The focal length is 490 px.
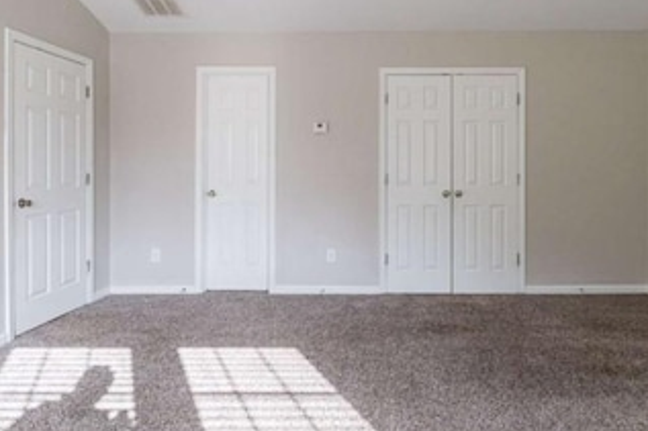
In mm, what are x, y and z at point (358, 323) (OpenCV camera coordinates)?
(300, 784, 3761)

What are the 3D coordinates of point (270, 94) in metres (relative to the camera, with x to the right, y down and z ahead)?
(-0.45, -1.13, 4.54)

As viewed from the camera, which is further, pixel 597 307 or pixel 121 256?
pixel 121 256

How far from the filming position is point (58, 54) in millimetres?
4003

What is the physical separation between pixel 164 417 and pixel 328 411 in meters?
0.75

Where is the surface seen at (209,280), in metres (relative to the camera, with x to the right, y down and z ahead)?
(-0.99, 0.56, 4.80)

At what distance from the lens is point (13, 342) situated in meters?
3.73

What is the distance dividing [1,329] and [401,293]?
297 cm

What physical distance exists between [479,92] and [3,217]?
3.79 metres

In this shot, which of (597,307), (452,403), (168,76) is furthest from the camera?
(168,76)

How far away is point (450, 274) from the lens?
14.7 feet

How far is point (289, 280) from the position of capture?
15.3ft

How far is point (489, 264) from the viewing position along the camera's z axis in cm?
443

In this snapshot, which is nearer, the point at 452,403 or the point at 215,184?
the point at 452,403

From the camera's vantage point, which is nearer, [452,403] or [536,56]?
[452,403]

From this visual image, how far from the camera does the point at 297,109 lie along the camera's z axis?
178 inches

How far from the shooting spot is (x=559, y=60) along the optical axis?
4163mm

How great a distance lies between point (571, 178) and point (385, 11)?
2274 millimetres

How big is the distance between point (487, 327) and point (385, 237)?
1.32 m

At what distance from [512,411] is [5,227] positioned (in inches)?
134

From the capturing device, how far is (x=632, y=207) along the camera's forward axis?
4.20 metres

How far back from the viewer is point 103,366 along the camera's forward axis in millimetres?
3183

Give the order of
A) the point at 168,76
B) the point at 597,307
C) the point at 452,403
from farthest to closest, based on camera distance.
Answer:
the point at 168,76 > the point at 597,307 > the point at 452,403
